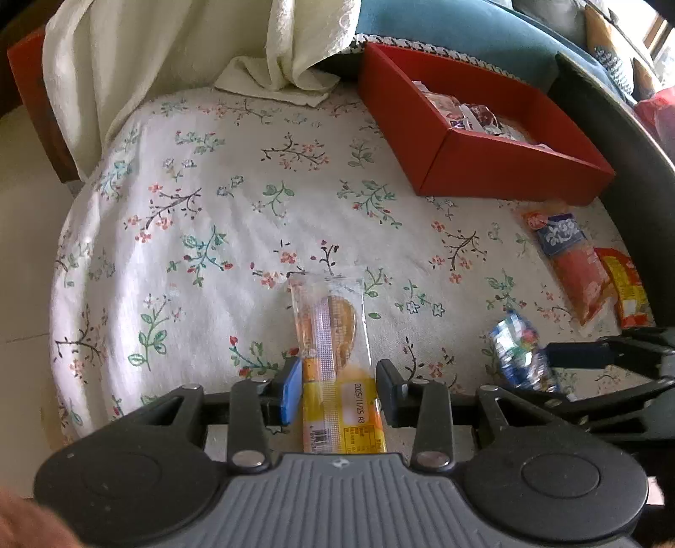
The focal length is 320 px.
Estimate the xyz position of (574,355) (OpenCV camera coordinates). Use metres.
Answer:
(0.150, 0.039, 0.158)

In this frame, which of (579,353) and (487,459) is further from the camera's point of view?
(579,353)

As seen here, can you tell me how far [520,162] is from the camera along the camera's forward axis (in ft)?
0.701

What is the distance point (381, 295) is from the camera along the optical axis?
0.191m

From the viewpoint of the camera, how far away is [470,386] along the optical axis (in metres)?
0.178

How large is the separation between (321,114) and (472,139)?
0.150 meters

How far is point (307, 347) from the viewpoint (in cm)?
15.0

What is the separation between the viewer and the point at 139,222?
17.6 cm

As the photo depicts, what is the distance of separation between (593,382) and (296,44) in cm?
40.7

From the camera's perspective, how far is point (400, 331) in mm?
184

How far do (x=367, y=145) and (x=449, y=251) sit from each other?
120 millimetres

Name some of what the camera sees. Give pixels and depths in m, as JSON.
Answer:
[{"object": "yellow cake bar packet", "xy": [333, 354], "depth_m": 0.155}, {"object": "floral-clothed desk", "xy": [220, 177], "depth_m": 0.208}, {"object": "red box", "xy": [511, 169], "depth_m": 0.221}, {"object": "cream drape", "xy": [169, 51], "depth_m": 0.214}]

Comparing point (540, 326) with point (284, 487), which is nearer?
point (284, 487)

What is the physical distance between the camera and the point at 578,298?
22.0cm

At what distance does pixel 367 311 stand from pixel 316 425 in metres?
0.075

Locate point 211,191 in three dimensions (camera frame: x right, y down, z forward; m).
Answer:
(-0.089, -0.072, 0.201)

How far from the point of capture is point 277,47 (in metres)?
0.219

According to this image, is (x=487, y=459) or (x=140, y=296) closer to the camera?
(x=487, y=459)
